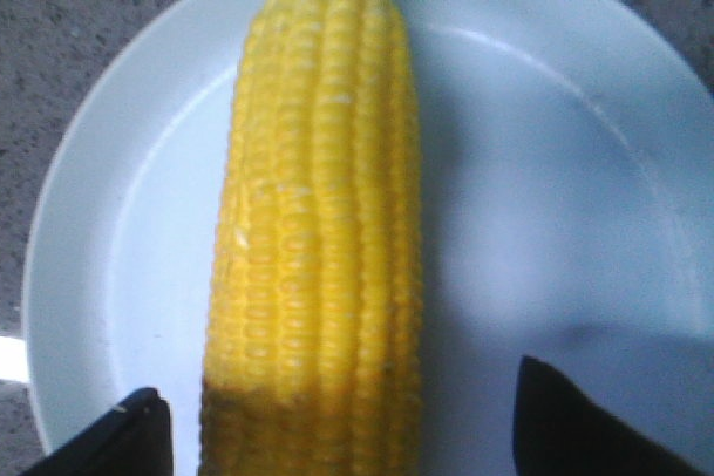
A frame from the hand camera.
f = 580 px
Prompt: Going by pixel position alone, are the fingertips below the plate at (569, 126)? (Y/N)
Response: Y

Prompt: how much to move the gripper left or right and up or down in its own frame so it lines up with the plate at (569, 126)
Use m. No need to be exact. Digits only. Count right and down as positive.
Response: (0.05, -0.05)

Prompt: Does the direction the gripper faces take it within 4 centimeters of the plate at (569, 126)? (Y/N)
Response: N

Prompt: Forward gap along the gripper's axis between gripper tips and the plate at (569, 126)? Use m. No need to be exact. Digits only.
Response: 0.04

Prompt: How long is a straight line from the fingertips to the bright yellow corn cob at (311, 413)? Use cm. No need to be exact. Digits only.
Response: 1

